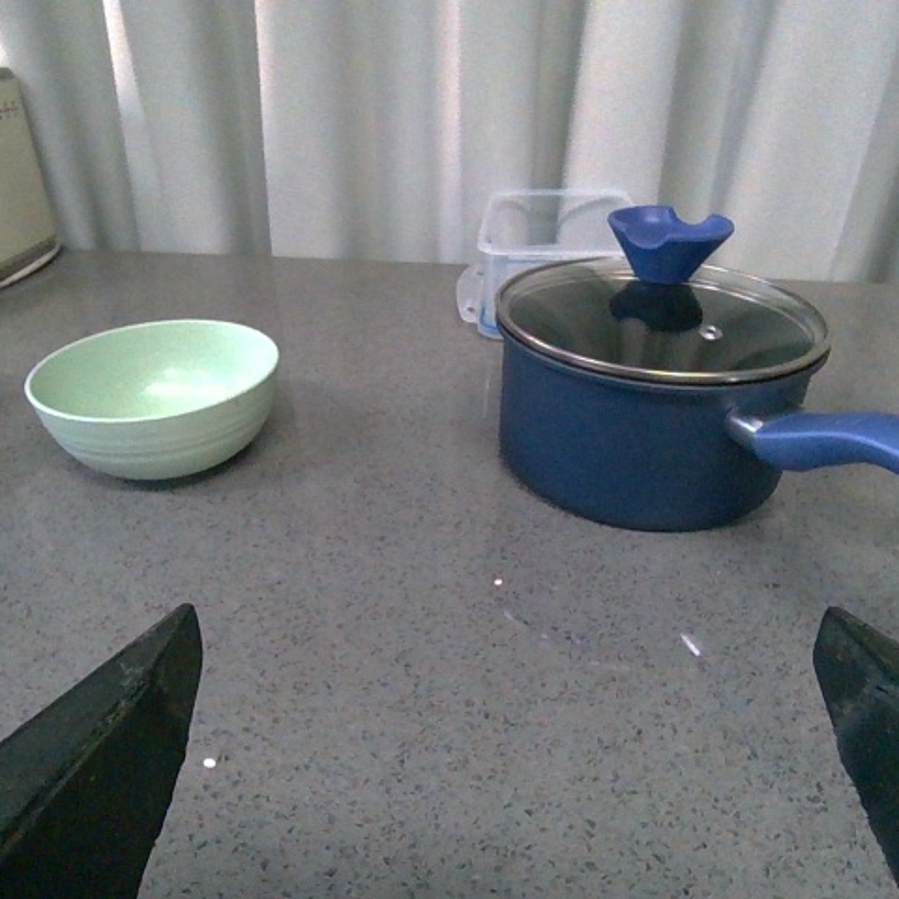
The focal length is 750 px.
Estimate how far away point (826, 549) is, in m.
0.365
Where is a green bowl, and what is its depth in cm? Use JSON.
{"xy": [160, 426], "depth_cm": 36.7}
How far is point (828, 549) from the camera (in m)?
0.365
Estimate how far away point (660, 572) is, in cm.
35.1
